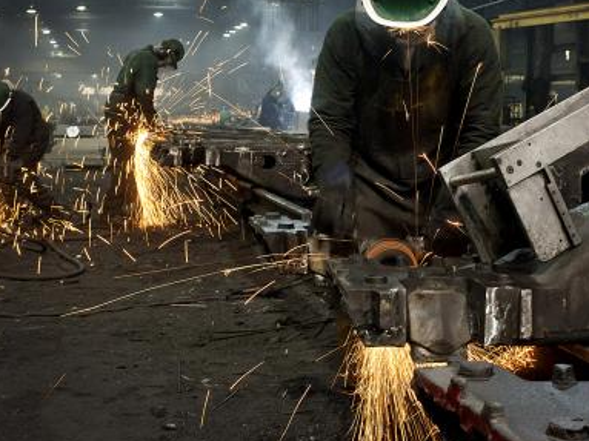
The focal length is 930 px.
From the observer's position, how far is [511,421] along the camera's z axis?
1.66 m

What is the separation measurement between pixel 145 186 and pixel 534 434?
9137mm

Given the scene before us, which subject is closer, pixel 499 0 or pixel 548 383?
pixel 548 383

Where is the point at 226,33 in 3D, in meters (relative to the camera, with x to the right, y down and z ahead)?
(-2.71, -7.52, 37.72)

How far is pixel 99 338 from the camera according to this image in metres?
5.51

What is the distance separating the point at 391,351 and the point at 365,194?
117cm

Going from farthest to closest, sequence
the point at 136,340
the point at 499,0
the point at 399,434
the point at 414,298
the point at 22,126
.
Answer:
the point at 499,0 → the point at 22,126 → the point at 136,340 → the point at 399,434 → the point at 414,298

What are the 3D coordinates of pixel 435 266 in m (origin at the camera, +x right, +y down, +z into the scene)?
(0.41, 0.14, 2.72)

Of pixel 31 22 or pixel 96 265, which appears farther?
pixel 31 22

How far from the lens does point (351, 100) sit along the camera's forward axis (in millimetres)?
4113

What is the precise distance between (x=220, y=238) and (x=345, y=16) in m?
5.57

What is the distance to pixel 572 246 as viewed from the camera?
7.72 ft

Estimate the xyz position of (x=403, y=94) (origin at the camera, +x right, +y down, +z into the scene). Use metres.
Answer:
(0.49, -0.56, 4.16)

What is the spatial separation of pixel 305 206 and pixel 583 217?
19.7ft

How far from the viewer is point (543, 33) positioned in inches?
610

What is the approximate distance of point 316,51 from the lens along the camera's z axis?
27.4m

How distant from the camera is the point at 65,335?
220 inches

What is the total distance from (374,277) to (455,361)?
530mm

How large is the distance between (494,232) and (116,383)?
2.57 m

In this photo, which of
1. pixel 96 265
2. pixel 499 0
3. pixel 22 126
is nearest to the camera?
pixel 96 265

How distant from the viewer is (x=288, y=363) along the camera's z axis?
4.85 m

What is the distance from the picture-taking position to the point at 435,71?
4087 mm

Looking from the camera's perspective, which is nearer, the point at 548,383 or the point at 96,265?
the point at 548,383
